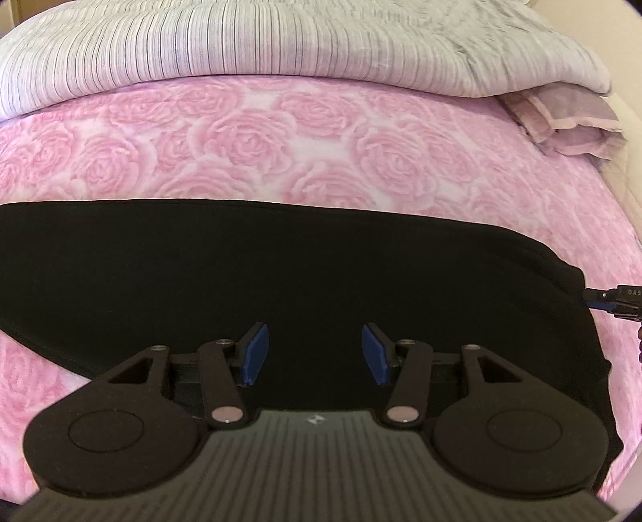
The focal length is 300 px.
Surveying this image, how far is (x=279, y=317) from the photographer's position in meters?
0.22

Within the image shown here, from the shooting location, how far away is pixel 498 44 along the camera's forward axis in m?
0.45

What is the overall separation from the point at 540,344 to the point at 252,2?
0.64 m

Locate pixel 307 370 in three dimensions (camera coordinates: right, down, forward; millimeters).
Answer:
(-7, 83, 207)

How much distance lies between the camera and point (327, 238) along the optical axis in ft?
0.89

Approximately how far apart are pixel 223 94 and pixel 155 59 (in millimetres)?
139

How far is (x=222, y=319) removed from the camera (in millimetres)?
214

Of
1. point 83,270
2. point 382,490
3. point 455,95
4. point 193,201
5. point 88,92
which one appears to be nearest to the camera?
point 382,490

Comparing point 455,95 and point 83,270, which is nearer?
point 83,270

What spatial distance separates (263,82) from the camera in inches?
15.78

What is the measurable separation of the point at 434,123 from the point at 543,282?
0.31 meters

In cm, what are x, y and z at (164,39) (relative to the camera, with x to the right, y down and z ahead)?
(-23.0, -32.7, 31.8)

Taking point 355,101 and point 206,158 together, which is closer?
point 206,158

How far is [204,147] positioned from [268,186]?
0.10 m

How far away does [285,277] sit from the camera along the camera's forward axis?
243 mm

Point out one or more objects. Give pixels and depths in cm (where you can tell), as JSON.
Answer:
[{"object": "pinkish-grey folded cloth", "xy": [569, 121]}, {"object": "black garment", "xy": [281, 265], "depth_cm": 24.8}, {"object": "grey striped folded quilt", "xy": [240, 43], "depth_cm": 35.8}, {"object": "pink rose-patterned blanket", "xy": [249, 141], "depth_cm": 33.1}]

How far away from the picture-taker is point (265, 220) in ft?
0.88

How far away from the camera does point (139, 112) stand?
0.32 meters
